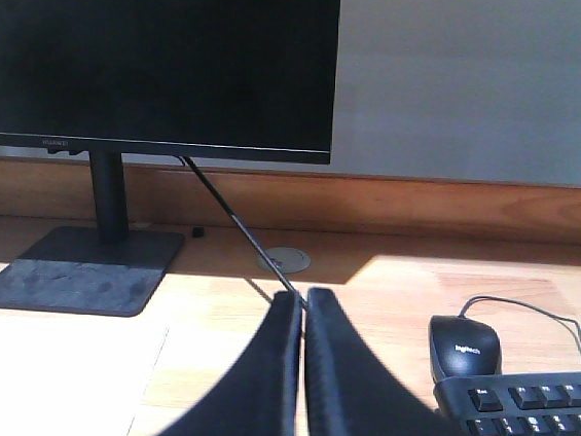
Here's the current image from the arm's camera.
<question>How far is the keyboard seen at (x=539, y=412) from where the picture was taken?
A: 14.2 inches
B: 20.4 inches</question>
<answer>A: 14.2 inches</answer>
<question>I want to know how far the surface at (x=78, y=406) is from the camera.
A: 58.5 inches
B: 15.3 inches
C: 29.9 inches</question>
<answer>B: 15.3 inches</answer>
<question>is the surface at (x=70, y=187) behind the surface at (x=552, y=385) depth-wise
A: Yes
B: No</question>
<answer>A: Yes</answer>
